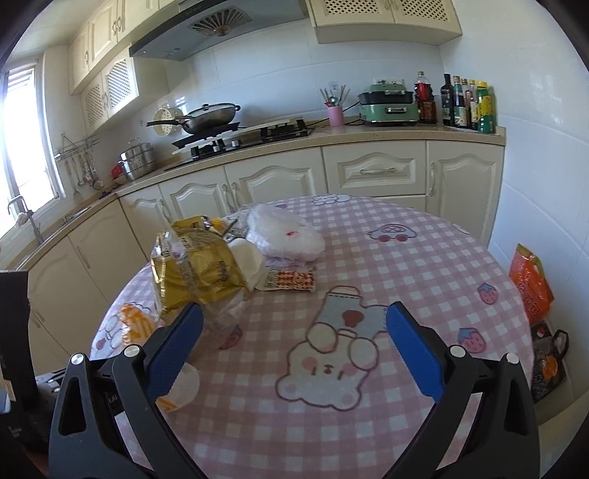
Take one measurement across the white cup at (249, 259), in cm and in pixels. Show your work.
Actual size ~ 6.2 cm
Endpoints: (240, 238), (262, 285)
Size in pixels = sqrt((262 - 240)**2 + (285 - 238)**2) = 52 px
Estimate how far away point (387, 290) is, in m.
0.218
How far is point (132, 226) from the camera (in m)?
1.166
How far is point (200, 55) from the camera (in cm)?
104.3
